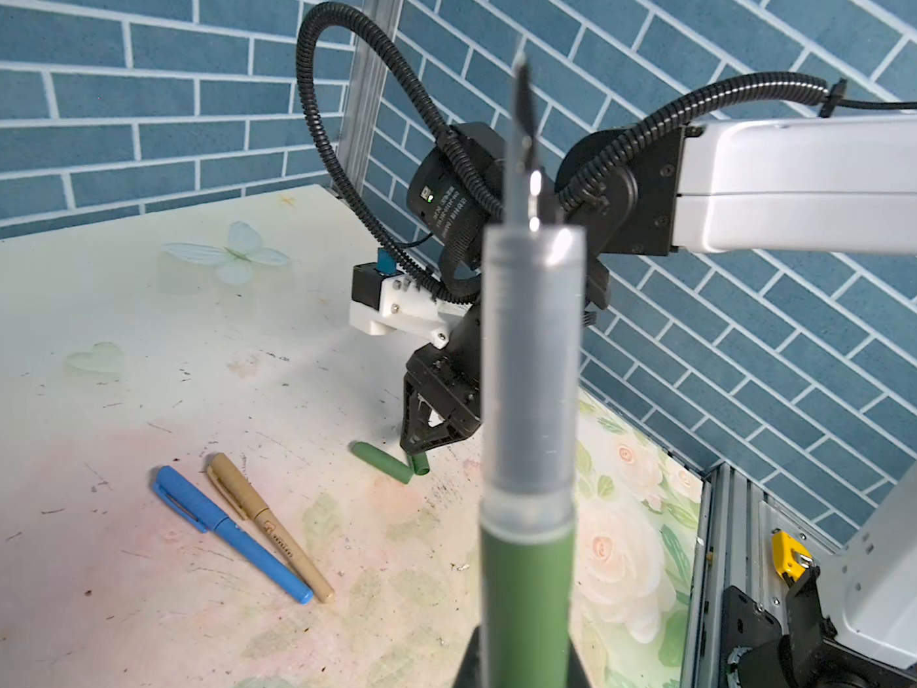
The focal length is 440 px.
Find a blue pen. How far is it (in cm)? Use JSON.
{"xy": [186, 499], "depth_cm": 30.6}
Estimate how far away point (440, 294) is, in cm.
31.4
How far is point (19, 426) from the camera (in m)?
0.298
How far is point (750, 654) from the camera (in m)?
0.410
